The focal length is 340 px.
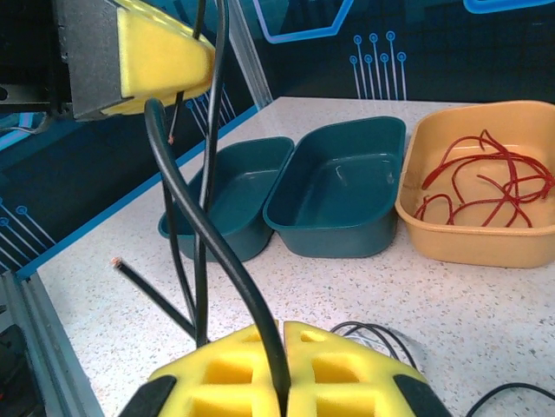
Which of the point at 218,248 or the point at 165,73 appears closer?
the point at 218,248

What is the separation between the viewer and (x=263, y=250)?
1.549 feet

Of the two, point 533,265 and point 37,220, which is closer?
point 533,265

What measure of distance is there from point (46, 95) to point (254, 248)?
31.2cm

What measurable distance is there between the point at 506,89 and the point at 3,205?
92.2 centimetres

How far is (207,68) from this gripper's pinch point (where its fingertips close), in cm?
11.8

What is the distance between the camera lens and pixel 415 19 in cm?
57.9

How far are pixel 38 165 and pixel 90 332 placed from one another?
0.392 meters

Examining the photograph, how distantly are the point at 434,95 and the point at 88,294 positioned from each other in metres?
0.697

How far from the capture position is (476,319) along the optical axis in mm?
307

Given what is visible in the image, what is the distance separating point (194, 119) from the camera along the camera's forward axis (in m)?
0.865

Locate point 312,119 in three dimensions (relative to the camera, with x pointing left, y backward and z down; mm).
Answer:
(-75, -755, -205)

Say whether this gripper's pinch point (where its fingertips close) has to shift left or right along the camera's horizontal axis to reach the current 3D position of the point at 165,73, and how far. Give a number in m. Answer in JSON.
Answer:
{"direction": "left", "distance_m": 0.050}

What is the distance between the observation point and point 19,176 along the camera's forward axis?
2.120ft

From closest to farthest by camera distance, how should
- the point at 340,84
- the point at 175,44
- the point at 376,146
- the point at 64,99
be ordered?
the point at 175,44
the point at 64,99
the point at 376,146
the point at 340,84

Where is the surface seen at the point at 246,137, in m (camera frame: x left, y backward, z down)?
(0.075, -0.795, -0.174)

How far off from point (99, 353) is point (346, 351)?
1.480 ft

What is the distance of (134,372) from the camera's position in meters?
0.384

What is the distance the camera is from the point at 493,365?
0.274 meters

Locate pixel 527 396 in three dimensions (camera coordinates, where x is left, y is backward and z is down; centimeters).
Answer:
(-18.6, -25.2, 13.8)

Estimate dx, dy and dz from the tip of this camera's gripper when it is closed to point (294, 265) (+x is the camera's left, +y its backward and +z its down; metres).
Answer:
(-0.018, -0.340, 0.033)

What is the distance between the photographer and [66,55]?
15.6cm

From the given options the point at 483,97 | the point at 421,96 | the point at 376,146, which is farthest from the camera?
the point at 421,96

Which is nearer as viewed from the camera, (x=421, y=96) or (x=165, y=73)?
(x=165, y=73)

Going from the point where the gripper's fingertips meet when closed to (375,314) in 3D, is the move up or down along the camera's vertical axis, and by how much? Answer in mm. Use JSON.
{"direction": "down", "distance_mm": 69}

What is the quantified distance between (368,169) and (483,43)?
0.274 metres

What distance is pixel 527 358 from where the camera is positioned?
0.270 metres
